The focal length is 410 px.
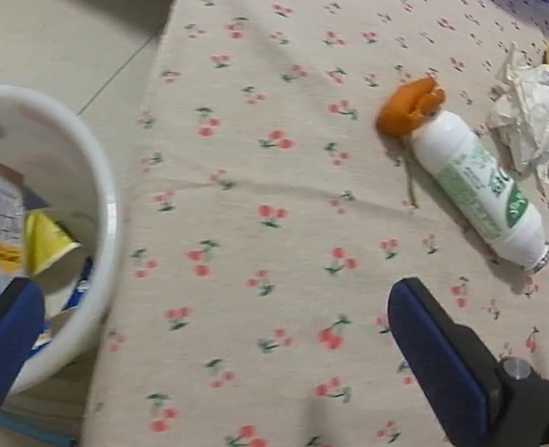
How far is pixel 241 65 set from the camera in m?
0.244

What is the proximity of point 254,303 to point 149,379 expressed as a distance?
2.43 inches

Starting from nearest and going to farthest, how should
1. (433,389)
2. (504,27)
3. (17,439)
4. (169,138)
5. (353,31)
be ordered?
(433,389) < (169,138) < (353,31) < (504,27) < (17,439)

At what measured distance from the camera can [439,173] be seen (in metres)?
0.228

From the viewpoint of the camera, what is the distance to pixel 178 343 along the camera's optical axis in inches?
7.22

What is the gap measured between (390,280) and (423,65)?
6.65 inches

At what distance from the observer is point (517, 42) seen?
1.115ft

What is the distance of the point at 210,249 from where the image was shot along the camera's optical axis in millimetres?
202

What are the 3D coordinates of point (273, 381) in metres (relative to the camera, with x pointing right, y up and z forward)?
(0.001, -0.074, 0.184)

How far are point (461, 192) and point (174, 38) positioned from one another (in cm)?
20.6

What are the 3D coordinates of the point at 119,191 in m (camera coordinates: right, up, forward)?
(-0.080, 0.016, 0.202)

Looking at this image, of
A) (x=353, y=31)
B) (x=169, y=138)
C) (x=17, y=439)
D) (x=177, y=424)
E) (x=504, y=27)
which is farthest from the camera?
(x=17, y=439)

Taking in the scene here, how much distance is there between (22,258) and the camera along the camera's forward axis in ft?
0.817

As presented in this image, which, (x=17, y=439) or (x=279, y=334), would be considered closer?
(x=279, y=334)

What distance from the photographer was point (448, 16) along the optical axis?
0.316m

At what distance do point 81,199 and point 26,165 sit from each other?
0.052 m

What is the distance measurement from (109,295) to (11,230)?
126 mm

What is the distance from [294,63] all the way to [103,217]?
5.83 inches

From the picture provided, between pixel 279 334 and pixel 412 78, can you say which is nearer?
pixel 279 334

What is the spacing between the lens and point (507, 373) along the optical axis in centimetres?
7.3

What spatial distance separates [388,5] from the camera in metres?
0.295

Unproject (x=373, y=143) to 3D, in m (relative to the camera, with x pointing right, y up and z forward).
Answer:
(0.060, 0.046, 0.238)
